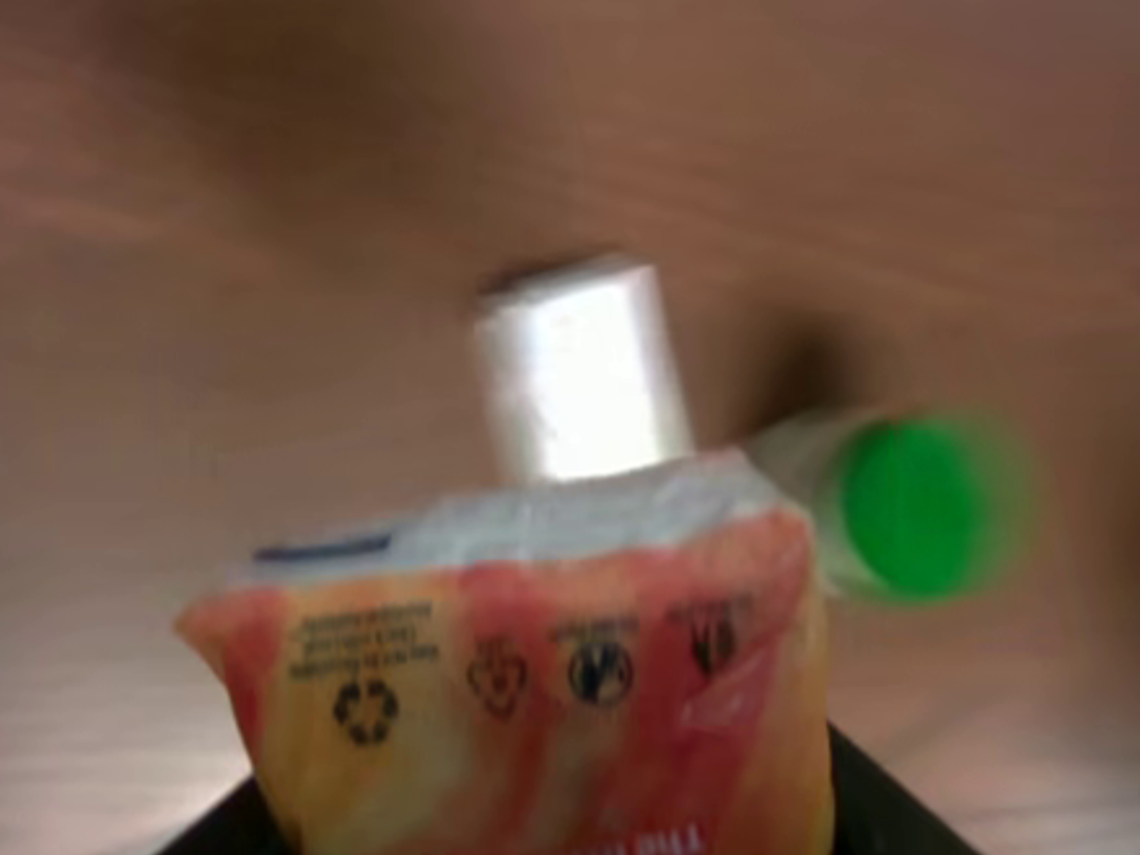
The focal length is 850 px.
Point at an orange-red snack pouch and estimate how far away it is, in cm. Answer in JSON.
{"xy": [535, 680], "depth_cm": 6.4}
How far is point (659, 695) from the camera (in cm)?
6.4
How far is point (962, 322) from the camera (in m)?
0.407
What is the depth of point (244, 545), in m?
0.290
